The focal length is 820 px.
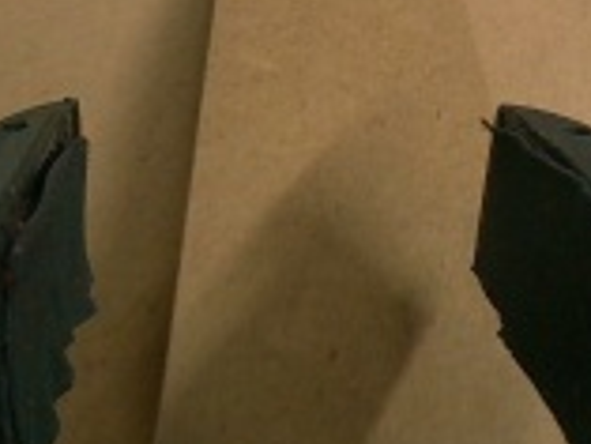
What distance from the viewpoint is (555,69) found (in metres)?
0.176

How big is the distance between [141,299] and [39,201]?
62 millimetres

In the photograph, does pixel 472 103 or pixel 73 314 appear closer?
pixel 73 314

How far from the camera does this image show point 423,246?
0.111 meters

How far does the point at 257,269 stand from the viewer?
102mm

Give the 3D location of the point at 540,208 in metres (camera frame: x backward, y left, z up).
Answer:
(-0.091, -0.026, 0.002)

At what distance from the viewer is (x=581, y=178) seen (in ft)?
0.281

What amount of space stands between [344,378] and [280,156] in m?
0.042

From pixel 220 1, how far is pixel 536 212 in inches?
2.80

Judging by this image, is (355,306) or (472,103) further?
(472,103)

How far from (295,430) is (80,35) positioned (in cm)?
9.3

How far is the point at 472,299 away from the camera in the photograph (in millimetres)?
108

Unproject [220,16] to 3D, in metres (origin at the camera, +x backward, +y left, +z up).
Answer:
(-0.137, 0.013, 0.035)

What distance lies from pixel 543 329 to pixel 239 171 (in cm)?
5.2

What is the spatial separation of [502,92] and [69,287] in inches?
4.34

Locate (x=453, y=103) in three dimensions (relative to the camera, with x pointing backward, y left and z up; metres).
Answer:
(-0.133, -0.025, 0.019)

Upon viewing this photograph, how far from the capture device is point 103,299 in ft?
0.456

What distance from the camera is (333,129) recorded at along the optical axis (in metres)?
0.130

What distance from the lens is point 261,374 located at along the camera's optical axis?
0.312 ft

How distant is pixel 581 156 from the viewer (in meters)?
0.089
